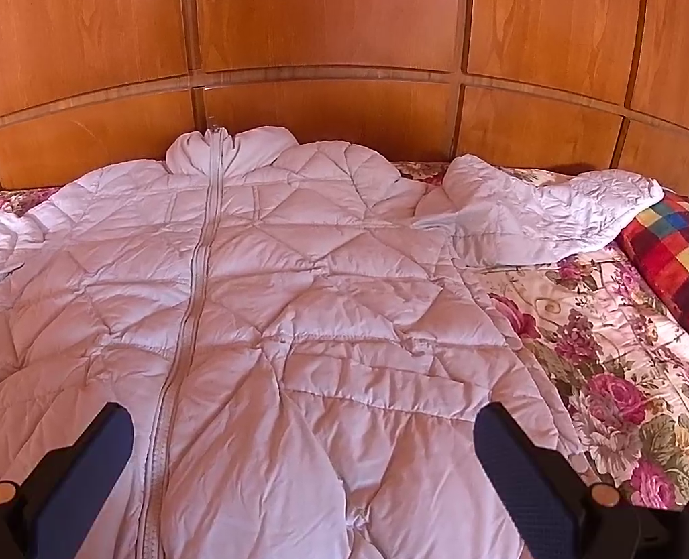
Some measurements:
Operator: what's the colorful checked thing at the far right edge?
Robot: a plaid fabric item, maybe a pillow
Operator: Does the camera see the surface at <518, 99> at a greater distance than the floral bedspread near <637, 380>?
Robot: Yes.
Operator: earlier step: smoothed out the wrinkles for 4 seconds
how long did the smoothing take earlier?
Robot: it took 4 seconds.
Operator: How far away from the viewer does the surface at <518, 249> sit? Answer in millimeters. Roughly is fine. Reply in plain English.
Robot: The surface at <518, 249> appears at a camera distance of 432 mm.
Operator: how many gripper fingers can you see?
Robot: two
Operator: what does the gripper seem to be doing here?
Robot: it looks like it's about to fold a jacket laid out on a bed.
